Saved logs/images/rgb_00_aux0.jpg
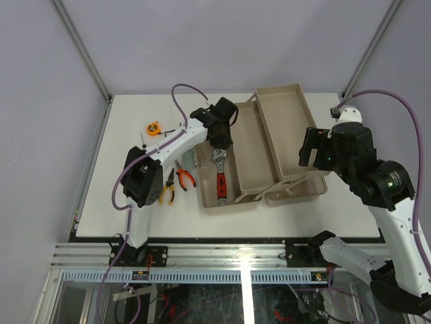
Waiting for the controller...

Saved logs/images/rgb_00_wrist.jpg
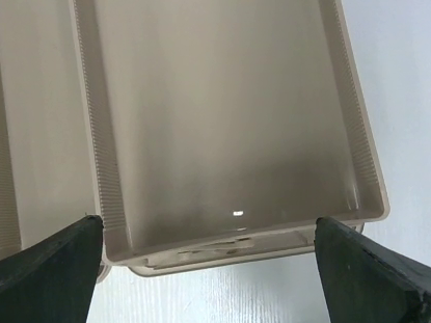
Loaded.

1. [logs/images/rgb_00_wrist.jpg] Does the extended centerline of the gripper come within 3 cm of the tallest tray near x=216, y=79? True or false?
false
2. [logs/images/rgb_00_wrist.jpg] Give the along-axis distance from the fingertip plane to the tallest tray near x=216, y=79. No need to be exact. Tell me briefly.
About 15 cm, forward only.
